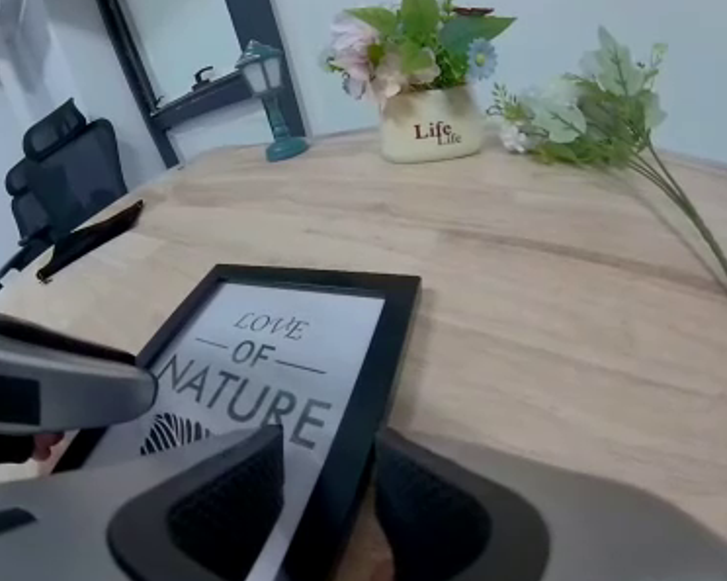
**Question:** Depth estimate for the surface at [284, 32], please.
**Answer:** The estimated depth of the surface at [284, 32] from the camera is 69.5 cm.

**Question:** I'd like the distance from the camera to the surface at [253, 194].
**Answer:** The estimated depth of the surface at [253, 194] from the camera is 34.4 cm.

**Question:** For this image, determine the depth of the surface at [337, 368].
**Answer:** Along the camera's viewing axis, the surface at [337, 368] is 13.2 cm out.

**Question:** Tell me the distance between the camera and the surface at [524, 480].
**Answer:** The depth at the surface at [524, 480] is 6.7 cm.

**Question:** Report the depth difference of the surface at [129, 55] with respect to the surface at [352, 177].
**Answer:** With the surface at [352, 177] set to zero depth, the surface at [129, 55] sits at 57.6 cm.

**Question:** Depth reading at the surface at [169, 55]?
**Answer:** The distance from the camera to the surface at [169, 55] comes out to 89.4 cm.

**Question:** Between the surface at [253, 194] and the surface at [129, 55], how far is it?
**Answer:** From the surface at [129, 55] to the surface at [253, 194] it is 147.0 cm.

